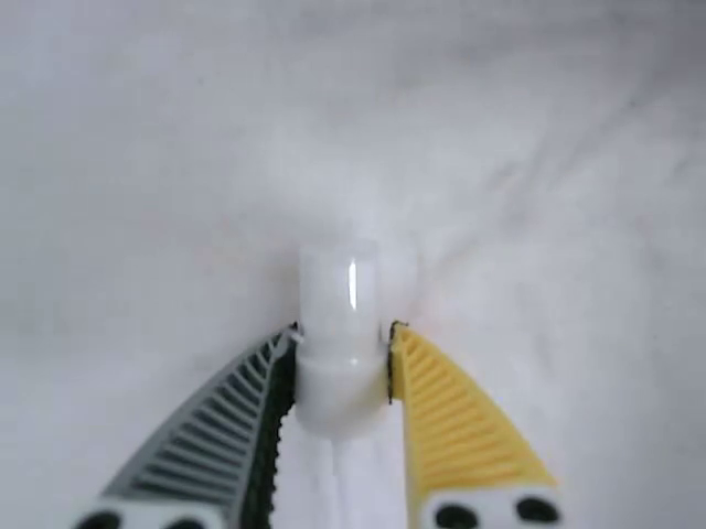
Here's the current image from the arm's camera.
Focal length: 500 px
Q: depth of the spot at pixel column 678, row 440
Answer in centimetres. Leave out the unit.
A: 14.5
Q: Of the two, the spot at pixel column 665, row 414 and the spot at pixel column 265, row 441, which one is farther back?
A: spot at pixel column 665, row 414
Q: What depth does the camera see the spot at pixel column 168, row 96 at? Answer in centimetres. Leave out the unit.
A: 11.8
Q: Is the spot at pixel column 85, row 272 out past 29 cm from the camera? Answer yes or no.
A: no
